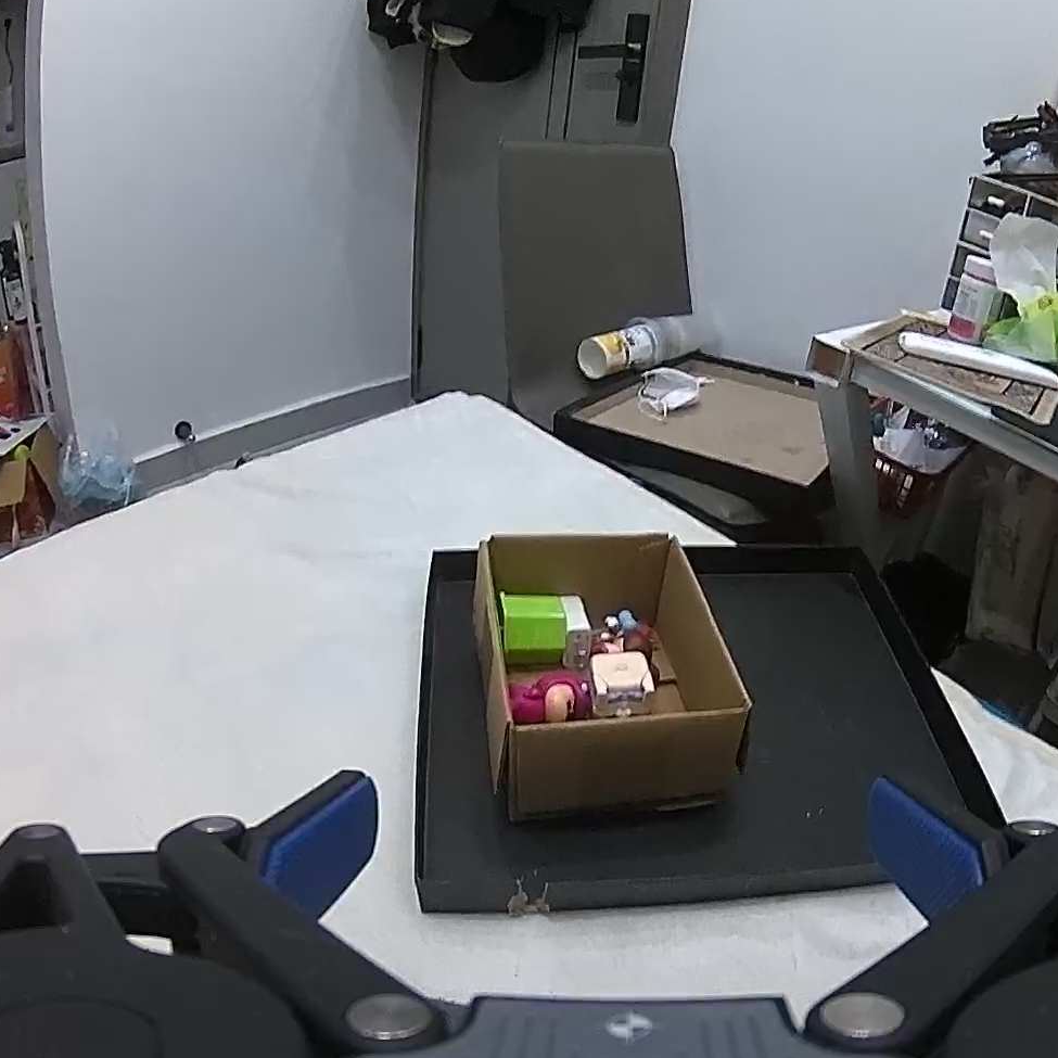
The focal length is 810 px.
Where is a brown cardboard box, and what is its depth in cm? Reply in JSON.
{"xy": [679, 756], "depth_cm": 48.2}
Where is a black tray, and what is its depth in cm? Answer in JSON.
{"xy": [842, 688], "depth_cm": 63.7}
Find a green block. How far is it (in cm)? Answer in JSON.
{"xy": [535, 629], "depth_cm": 57.9}
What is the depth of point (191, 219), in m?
1.347
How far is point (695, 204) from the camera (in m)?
1.233
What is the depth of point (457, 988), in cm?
40.3
